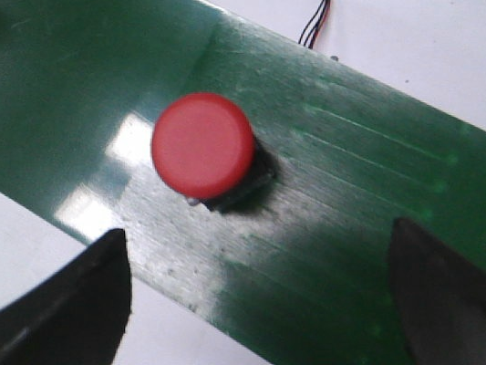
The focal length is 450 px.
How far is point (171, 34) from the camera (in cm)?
24.7
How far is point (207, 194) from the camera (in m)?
0.150
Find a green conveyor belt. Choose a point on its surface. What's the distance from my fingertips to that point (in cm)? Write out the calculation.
Where the fingertips would meet: at (264, 257), depth ≈ 11.7 cm
Green conveyor belt: at (98, 43), depth ≈ 24.8 cm
Ahead = object depth - fingertip depth = 24.8 - 11.7 = 13.1 cm
Right of the fingertips ≈ -9.2 cm
Down from the fingertips ≈ -8.3 cm
Total distance = sqrt(ahead^2 + right^2 + down^2) = sqrt(13.1^2 + (-9.2)^2 + (-8.3)^2) = 18.0 cm
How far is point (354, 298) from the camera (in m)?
0.209
